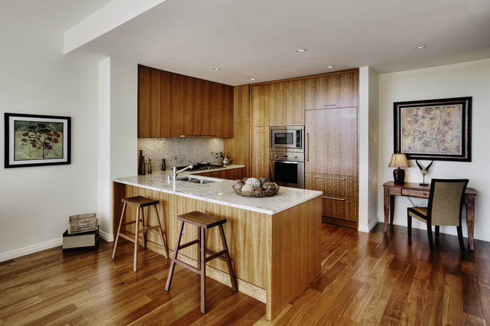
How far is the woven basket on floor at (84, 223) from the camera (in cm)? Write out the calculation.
Edges: (67, 225), (98, 220)
Physical size ≈ 39.1 cm
Apparent size = √((98 − 67)² + (225 − 220)²) = 31 px
Focal length ≈ 280 px
Distance from the camera = focal length × physical size / apparent size = 280 × 39.1 / 31 = 353.2 cm
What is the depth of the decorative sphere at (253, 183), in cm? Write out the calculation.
Edges: (245, 180), (260, 186)
Physical size ≈ 15.2 cm
Apparent size = √((260 − 245)² + (186 − 180)²) = 16 px
Distance from the camera = focal length × physical size / apparent size = 280 × 15.2 / 16 = 266.0 cm
